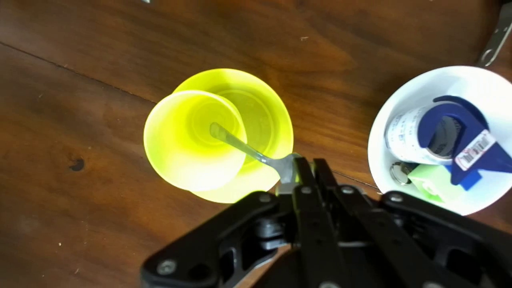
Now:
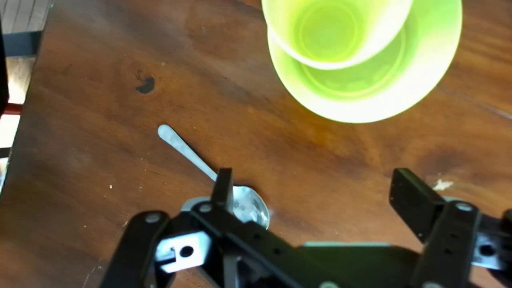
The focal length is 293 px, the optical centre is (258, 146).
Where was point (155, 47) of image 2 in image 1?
[80, 134]
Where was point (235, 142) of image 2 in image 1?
[156, 205]
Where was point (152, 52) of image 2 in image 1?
[78, 138]
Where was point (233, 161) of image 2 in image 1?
[157, 219]
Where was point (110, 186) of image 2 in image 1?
[59, 243]
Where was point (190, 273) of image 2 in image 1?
out of view
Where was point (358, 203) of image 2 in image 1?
hidden
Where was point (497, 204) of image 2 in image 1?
hidden
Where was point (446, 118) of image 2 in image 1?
hidden
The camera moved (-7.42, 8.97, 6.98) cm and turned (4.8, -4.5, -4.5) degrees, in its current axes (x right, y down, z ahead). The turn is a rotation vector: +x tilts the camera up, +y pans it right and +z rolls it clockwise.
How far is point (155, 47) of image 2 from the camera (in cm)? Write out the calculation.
In image 1: (80, 134)
Lens distortion: small
Without the rotation = (80, 134) rotated by (-4.8, 4.5, 4.5) degrees = (111, 146)
Shift in y = 146 − 47 = 99 px
Pixels from centre = 146 − 146 = 0 px
Depth = (focal length × move down − pixels from centre × move ahead) ÷ shift = (293 × 8.97 − 0 × 6.98) ÷ 99 = (2628.21 − 0) ÷ 99 = 2628.21 ÷ 99 = 26.5 cm
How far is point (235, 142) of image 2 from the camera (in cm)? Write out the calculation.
In image 1: (156, 205)
Lens distortion: small
Without the rotation = (156, 205) rotated by (-4.8, 4.5, 4.5) degrees = (174, 222)
Shift in y = 222 − 142 = 80 px
Pixels from centre = 222 − 146 = 76 px
Depth = (focal length × move down − pixels from centre × move ahead) ÷ shift = (293 × 8.97 − 76 × 6.98) ÷ 80 = (2628.21 − 530.48) ÷ 80 = 2097.73 ÷ 80 = 26.2 cm
